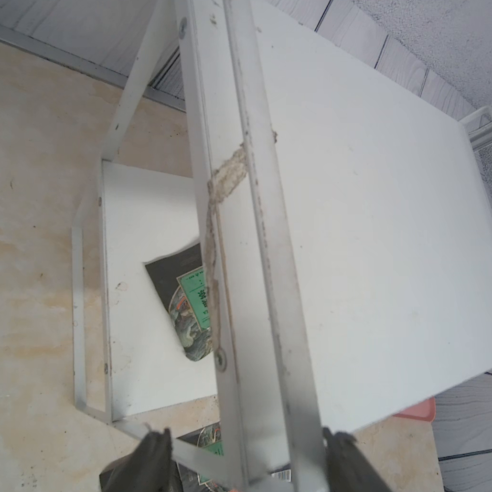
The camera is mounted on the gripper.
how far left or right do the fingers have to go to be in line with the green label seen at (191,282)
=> Left: 1.5 inches.
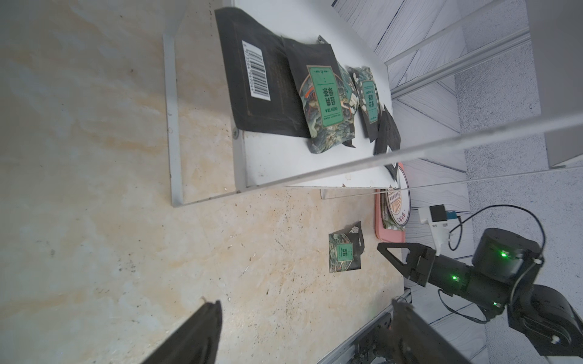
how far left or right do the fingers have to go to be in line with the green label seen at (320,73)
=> Right: 0.8 inches.
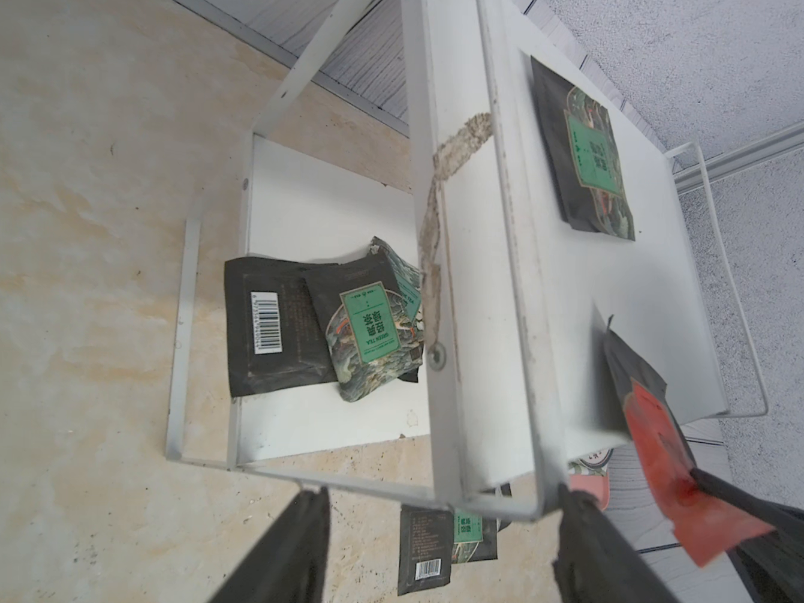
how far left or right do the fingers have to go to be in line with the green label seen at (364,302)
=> Left: 1.8 inches.
